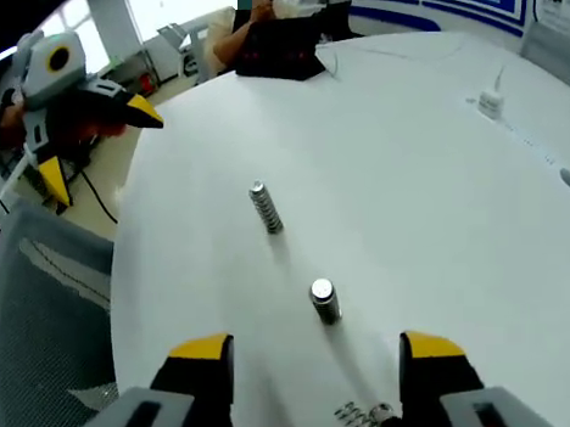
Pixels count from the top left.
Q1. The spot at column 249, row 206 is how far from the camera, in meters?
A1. It's 0.274 m away.

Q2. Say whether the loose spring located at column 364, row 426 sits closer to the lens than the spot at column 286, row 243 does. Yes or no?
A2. Yes.

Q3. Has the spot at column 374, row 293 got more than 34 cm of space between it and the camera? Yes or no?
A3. No.

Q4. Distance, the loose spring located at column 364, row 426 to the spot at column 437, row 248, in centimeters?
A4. Straight line: 15.6 cm.

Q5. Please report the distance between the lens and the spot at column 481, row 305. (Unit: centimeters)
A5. About 14.8 cm.

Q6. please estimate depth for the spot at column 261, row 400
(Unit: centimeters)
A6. Looks like 15.1 cm.

